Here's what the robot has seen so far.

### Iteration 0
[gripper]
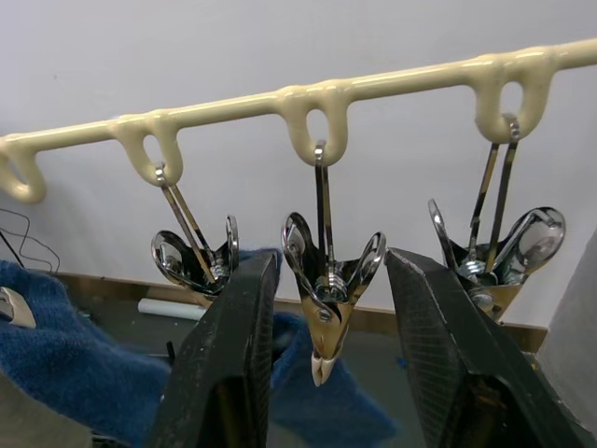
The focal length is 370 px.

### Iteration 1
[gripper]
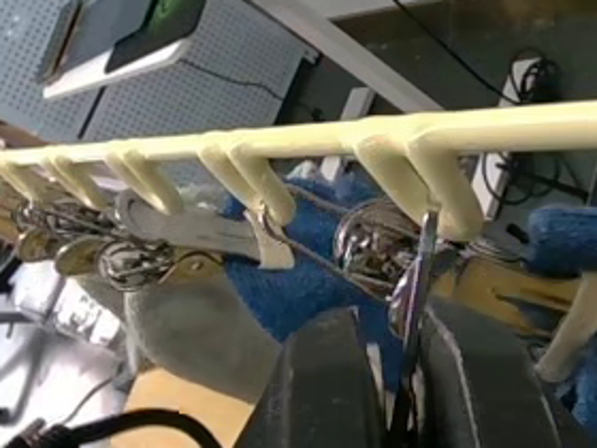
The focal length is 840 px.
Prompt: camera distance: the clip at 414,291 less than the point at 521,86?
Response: Yes.

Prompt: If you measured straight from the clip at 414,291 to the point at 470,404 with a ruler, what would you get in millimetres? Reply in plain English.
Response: Measured in 3D, the distance from the clip at 414,291 to the point at 470,404 is 22 millimetres.

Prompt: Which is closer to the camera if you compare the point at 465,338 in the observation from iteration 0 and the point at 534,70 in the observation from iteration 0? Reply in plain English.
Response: The nearer to the camera, of the point at 465,338 in the observation from iteration 0 and the point at 534,70 in the observation from iteration 0, is the point at 465,338 in the observation from iteration 0.

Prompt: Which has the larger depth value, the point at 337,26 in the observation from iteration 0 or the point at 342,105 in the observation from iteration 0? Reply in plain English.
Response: Comparing the point at 337,26 in the observation from iteration 0 with the point at 342,105 in the observation from iteration 0, the object at greater depth is the point at 337,26 in the observation from iteration 0.

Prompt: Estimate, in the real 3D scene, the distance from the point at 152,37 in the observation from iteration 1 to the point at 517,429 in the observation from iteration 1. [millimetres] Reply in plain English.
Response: The point at 517,429 in the observation from iteration 1 lies at a distance from the point at 152,37 in the observation from iteration 1 of about 1166 millimetres.

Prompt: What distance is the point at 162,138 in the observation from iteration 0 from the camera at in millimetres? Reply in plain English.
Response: The point at 162,138 in the observation from iteration 0 has a depth from the camera of 120 millimetres.

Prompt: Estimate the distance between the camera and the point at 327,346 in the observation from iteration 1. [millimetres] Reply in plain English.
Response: The z-distance from the camera to the point at 327,346 in the observation from iteration 1 is 83 millimetres.

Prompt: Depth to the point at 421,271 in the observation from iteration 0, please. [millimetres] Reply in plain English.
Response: Seen from the camera, the point at 421,271 in the observation from iteration 0 lies at a depth of 82 millimetres.

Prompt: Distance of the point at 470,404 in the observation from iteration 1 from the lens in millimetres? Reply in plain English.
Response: The point at 470,404 in the observation from iteration 1 sits 73 millimetres from the camera.

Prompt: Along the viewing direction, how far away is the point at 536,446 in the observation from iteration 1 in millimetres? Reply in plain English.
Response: The distance from the camera to the point at 536,446 in the observation from iteration 1 is 68 millimetres.

